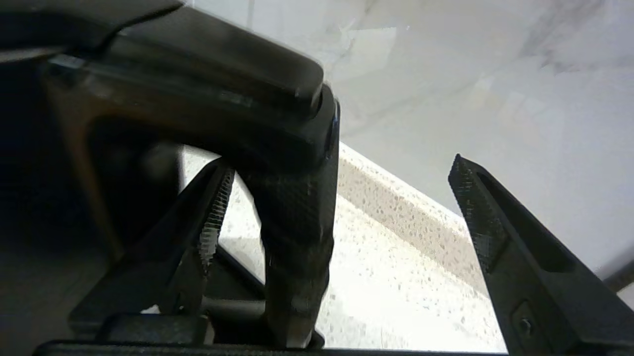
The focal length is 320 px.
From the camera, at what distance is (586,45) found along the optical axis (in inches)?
7.31

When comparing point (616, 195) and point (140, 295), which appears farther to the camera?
point (616, 195)

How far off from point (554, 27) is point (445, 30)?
0.067m

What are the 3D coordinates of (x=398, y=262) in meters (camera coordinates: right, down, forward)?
(0.069, 0.069, 0.260)

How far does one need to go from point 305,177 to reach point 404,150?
0.801 feet

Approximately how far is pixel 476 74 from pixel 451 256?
14.6 cm

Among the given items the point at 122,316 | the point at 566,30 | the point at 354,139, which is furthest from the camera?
the point at 354,139

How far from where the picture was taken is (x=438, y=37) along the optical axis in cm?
23.4

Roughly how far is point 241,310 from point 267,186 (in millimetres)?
107

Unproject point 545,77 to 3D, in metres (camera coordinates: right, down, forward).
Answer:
(0.152, -0.067, 0.204)

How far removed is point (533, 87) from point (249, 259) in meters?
0.234

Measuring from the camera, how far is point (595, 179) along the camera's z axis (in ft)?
0.689

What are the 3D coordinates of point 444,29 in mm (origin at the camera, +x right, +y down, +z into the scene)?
(96, -110, 229)

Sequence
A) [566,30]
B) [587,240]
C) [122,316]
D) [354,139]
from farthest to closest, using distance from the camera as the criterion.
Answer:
[354,139] > [587,240] > [566,30] > [122,316]

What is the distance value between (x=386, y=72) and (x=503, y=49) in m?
0.089

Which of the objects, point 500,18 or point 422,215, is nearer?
point 500,18

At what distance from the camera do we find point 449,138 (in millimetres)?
261

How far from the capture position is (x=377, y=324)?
0.214 meters

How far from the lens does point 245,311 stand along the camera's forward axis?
14.9cm

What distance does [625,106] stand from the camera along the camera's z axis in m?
0.186

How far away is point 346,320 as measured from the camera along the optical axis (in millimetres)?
212

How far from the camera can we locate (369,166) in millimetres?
295

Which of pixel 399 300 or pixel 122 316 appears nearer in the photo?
pixel 122 316
